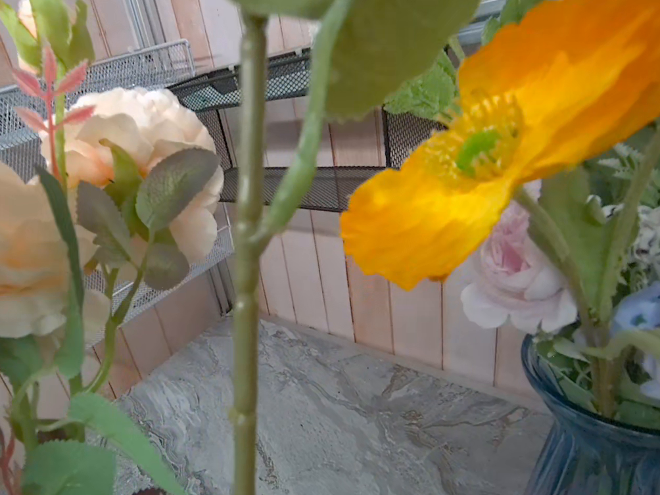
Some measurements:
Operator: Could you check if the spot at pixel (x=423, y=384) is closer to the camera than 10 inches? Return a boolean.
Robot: False
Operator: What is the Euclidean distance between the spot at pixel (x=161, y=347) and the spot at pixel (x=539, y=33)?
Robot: 28.8 inches.
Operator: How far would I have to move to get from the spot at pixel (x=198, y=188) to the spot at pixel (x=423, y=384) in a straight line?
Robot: 19.2 inches.
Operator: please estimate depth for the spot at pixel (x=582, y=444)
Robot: 10.4 inches.
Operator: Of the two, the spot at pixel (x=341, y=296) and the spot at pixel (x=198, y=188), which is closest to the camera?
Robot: The spot at pixel (x=198, y=188).
